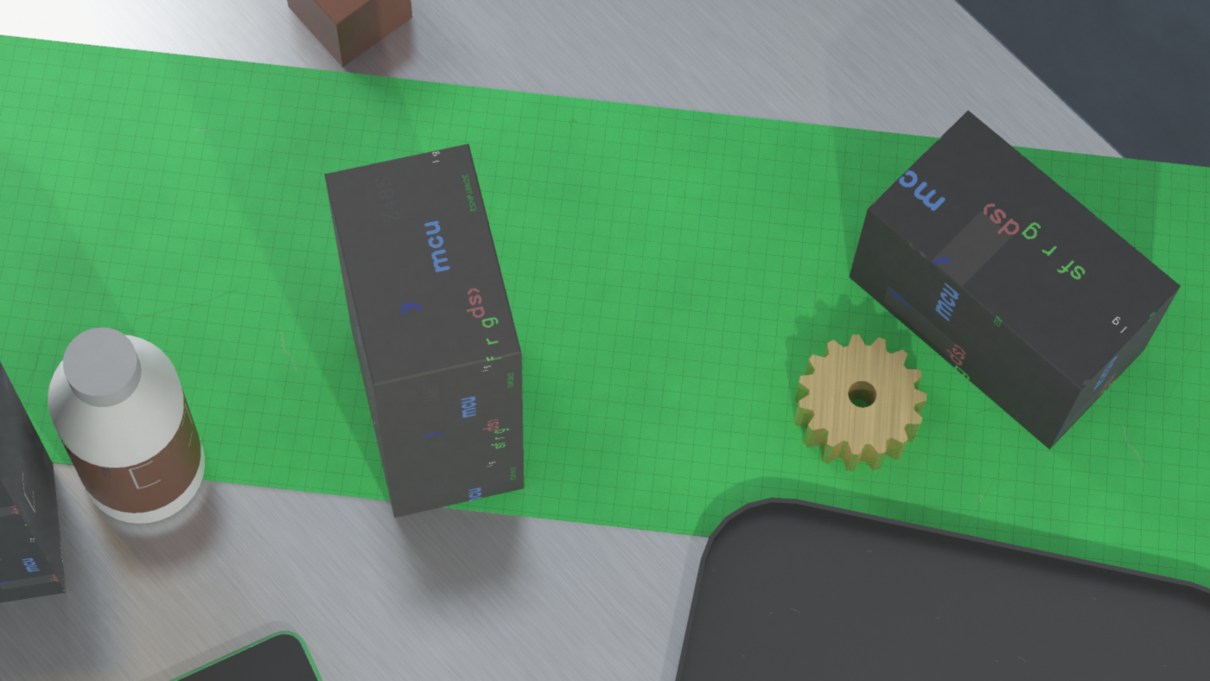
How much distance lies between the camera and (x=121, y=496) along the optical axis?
1.16 metres

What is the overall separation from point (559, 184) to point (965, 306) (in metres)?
0.21

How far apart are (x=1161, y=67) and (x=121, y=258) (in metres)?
0.71

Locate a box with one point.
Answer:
(430, 327)

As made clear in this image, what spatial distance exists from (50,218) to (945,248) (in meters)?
0.42

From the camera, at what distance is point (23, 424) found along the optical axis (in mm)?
1126

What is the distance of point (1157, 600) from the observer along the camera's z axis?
1187 millimetres

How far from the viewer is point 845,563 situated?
3.905ft

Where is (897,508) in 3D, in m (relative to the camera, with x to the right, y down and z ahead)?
(0.132, 0.076, 1.204)

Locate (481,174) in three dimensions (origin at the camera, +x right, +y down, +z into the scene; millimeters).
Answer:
(-58, -79, 1261)

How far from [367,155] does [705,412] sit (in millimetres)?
204

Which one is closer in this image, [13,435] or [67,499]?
[13,435]

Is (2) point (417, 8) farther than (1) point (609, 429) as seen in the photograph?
Yes

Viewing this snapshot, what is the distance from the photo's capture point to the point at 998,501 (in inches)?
47.48

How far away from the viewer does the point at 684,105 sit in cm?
127.8

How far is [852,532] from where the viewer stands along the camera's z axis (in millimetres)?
1196

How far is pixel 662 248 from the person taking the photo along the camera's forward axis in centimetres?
124.9

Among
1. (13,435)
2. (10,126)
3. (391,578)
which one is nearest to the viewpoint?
(13,435)
